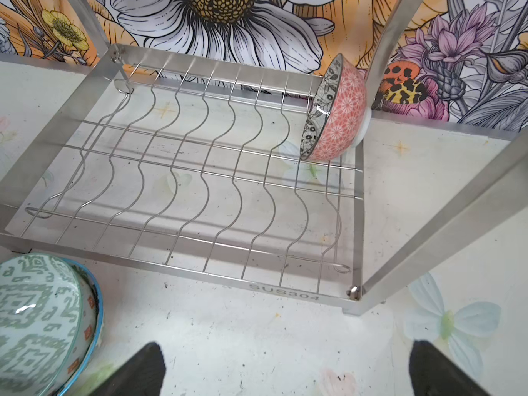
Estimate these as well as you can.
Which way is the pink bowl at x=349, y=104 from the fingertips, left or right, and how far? Right by 66 millimetres.
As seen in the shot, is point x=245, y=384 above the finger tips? No.
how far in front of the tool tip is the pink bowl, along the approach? 214 millimetres.
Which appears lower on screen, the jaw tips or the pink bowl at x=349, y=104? The jaw tips.
